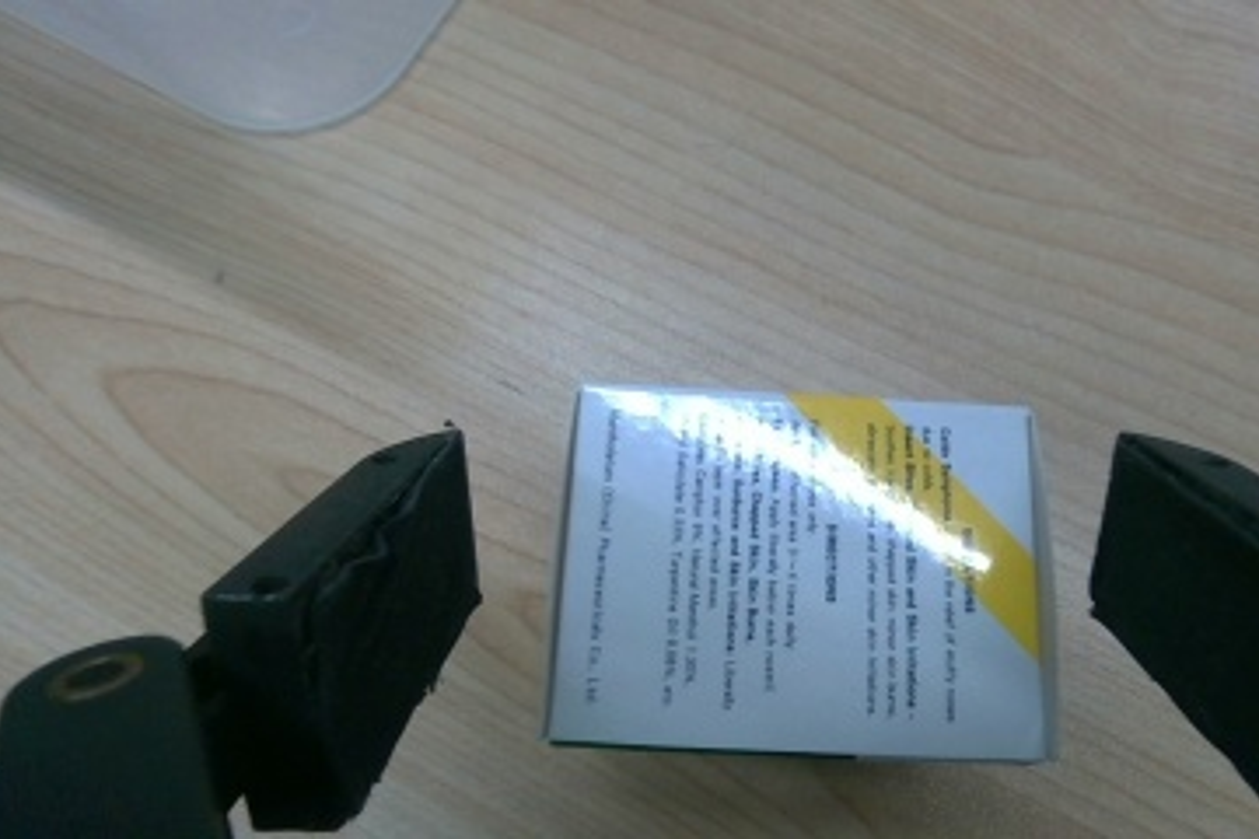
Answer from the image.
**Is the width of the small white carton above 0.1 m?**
No.

